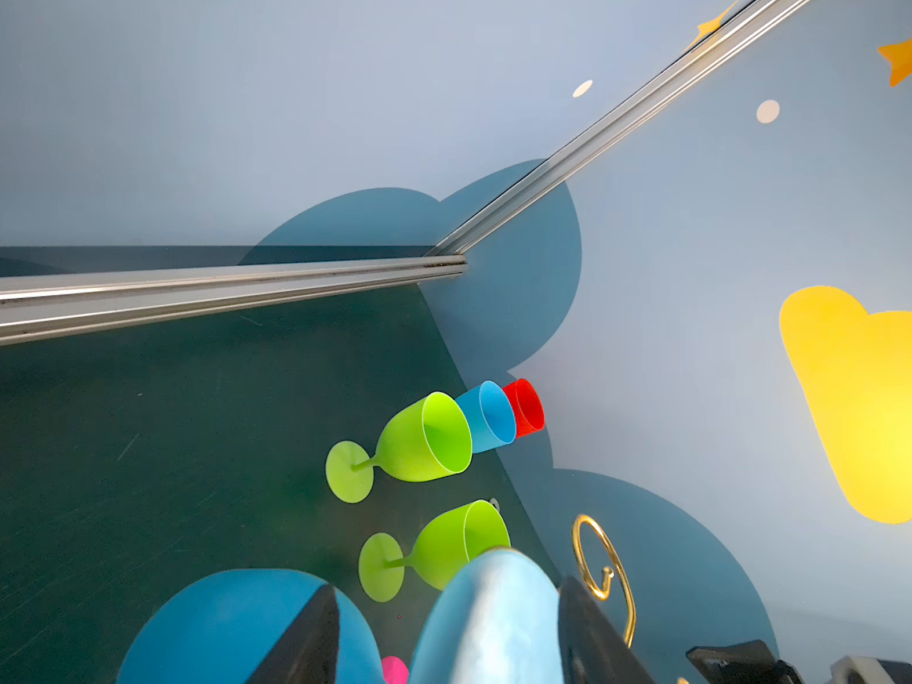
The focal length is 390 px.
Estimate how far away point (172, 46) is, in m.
0.194
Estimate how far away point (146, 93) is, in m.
0.209
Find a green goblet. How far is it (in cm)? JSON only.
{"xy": [454, 530], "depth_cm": 39.1}
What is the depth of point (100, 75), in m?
0.189
